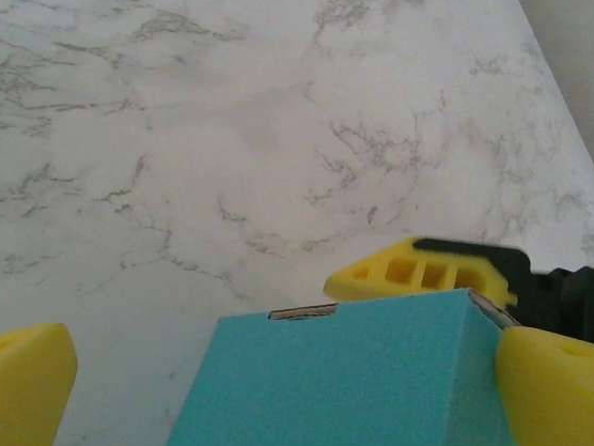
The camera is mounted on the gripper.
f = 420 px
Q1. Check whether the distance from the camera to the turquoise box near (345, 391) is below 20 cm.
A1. yes

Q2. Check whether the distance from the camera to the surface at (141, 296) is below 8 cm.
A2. no

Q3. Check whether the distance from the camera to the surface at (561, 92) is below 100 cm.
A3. yes

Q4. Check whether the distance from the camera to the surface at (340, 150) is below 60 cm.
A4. yes

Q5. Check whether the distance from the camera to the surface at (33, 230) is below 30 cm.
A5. yes

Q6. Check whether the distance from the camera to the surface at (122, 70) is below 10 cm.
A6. no

